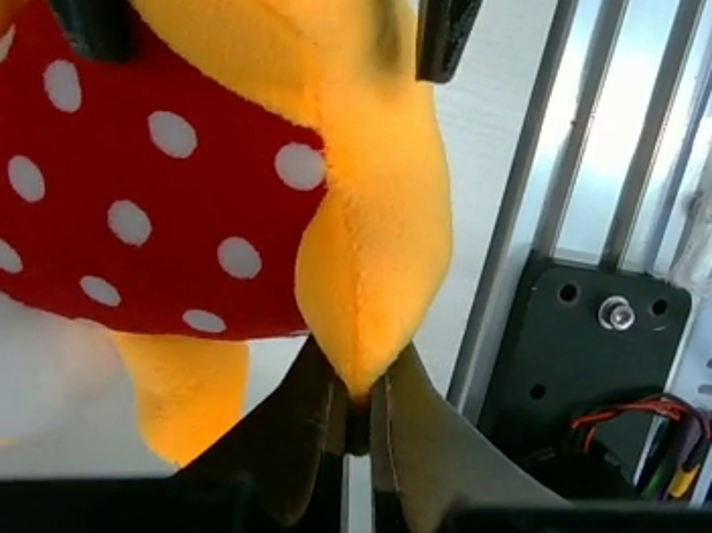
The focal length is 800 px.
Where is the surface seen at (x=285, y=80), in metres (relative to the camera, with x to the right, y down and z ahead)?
(-0.010, -0.026, 0.108)

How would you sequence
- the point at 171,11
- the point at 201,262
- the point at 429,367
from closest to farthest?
the point at 171,11, the point at 201,262, the point at 429,367

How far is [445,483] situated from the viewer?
7.7cm

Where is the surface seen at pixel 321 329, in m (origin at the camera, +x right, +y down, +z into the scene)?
(-0.005, 0.009, 0.119)

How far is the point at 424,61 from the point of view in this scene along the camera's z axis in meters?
0.11

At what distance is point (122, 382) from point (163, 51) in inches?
6.77

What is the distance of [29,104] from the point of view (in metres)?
0.13

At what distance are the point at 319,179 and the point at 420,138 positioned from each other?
17 millimetres

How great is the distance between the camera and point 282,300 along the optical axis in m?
0.14

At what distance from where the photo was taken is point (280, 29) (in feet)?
0.33

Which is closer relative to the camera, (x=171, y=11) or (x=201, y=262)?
(x=171, y=11)

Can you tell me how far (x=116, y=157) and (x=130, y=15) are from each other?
23 mm

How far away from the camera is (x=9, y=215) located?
143mm

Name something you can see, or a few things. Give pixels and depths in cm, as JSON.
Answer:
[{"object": "held toy", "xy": [244, 140], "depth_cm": 12.1}]

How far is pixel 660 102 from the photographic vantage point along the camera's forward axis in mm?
287

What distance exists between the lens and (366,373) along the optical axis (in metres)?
0.11

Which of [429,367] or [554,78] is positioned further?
[429,367]

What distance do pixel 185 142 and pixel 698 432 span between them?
277 millimetres
